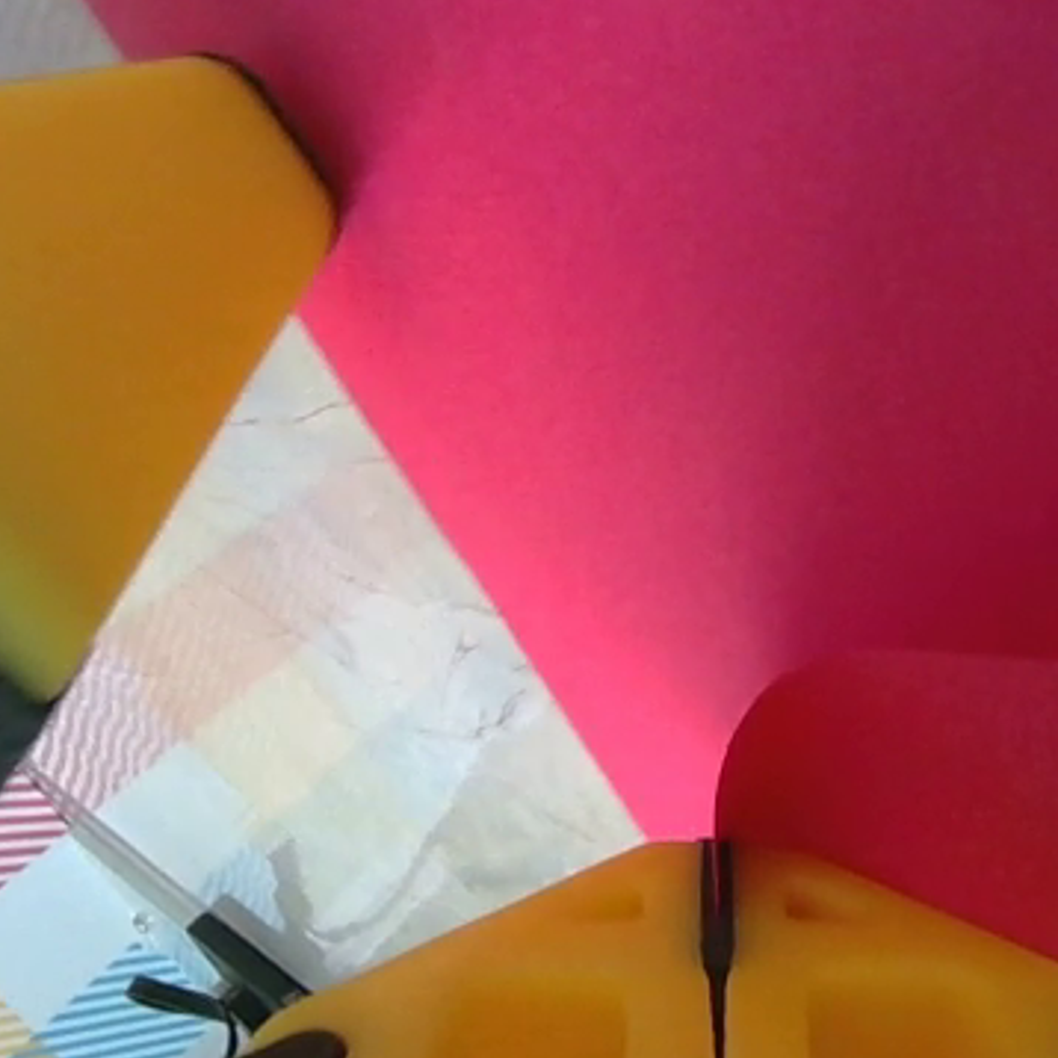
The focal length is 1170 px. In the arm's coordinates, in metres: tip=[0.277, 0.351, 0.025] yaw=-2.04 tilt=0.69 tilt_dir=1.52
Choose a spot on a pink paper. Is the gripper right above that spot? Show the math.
Pink paper: at (1000, 255)
Spot straight below the gripper: (810, 791)
Gap right in the image ≈ 0.009 m
Gap up in the image ≈ 0.057 m
Image right, in the arm's axes = (cos(yaw), sin(yaw)) = (cos(-2.04), sin(-2.04)) = (-0.452, -0.892)
Image up, in the arm's axes = (-sin(yaw), cos(yaw)) = (0.892, -0.452)
Move = gap right × image right + gap up × image up = 0.009 × (-0.452, -0.892) + 0.057 × (0.892, -0.452) = (0.047, -0.034) m
Goal = tip + move = (0.277, 0.351) + (0.047, -0.034) = (0.324, 0.317) m
Distance to move = √(0.047² + (-0.034)²) = 0.058 m
Lined up (within 0.02 m)? 0.058 ≥ 0.02, so no
